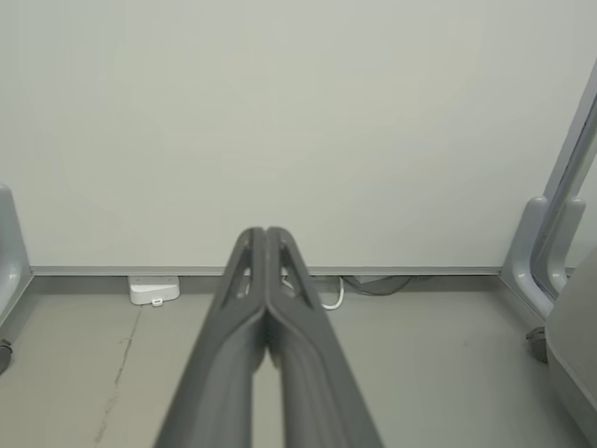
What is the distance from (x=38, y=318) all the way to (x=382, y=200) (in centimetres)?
65.5

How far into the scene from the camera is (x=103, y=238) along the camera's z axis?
0.748 meters

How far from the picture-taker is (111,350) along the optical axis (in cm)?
71.3

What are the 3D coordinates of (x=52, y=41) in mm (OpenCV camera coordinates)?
(-344, -257, 579)

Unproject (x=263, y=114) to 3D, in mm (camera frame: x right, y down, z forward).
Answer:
(-55, -172, 675)

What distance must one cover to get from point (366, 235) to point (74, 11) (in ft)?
1.943

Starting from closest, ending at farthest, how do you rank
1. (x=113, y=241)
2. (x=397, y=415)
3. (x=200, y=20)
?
(x=200, y=20)
(x=397, y=415)
(x=113, y=241)

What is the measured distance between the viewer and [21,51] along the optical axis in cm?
57.9

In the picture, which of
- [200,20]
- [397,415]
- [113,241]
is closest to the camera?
[200,20]

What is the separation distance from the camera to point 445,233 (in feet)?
2.763

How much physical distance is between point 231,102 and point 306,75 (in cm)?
12.1

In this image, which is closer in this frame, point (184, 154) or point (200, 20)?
point (200, 20)

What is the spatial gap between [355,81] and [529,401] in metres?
0.584

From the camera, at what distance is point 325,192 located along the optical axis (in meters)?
0.761

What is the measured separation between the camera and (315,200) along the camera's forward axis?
76.6 cm

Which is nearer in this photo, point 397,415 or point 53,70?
point 53,70

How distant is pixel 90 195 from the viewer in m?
0.705

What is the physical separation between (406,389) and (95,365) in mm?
502

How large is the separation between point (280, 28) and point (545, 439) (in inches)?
28.33

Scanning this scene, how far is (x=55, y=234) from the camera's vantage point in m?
0.734

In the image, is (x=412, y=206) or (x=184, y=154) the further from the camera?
(x=412, y=206)

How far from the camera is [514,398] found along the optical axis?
0.718 m

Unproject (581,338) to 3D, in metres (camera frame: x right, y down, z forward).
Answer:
(0.380, 0.154, 0.596)
